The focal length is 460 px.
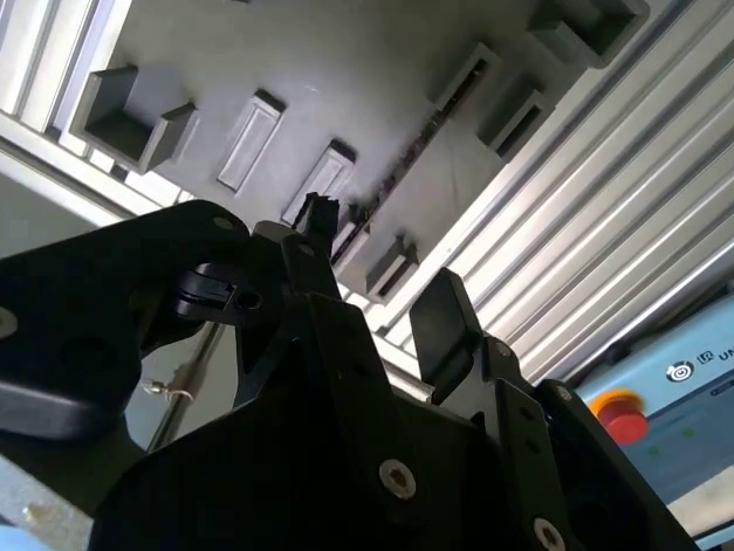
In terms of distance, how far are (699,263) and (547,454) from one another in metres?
0.292

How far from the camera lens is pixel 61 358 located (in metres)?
0.062

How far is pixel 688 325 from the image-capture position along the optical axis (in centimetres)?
29.6

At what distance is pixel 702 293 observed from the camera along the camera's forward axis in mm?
316

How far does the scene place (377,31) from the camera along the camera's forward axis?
231mm

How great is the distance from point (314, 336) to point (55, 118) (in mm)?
265

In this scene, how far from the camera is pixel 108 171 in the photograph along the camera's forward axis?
0.898ft

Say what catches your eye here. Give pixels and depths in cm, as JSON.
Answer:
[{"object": "tray", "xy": [343, 77], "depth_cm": 24.2}]

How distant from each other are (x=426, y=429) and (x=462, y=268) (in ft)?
0.759

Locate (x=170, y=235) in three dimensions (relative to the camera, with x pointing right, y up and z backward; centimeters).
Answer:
(-3.9, 0.8, -9.2)

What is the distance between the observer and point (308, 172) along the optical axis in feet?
0.870

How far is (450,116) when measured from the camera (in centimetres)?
24.0

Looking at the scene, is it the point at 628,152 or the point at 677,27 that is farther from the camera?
the point at 628,152

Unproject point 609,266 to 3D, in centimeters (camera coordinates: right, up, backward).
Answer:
(16.1, 0.6, -30.6)

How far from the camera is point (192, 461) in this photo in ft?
0.199

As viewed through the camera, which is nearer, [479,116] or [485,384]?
[485,384]

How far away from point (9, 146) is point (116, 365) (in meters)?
0.285

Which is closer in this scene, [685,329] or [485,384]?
[485,384]
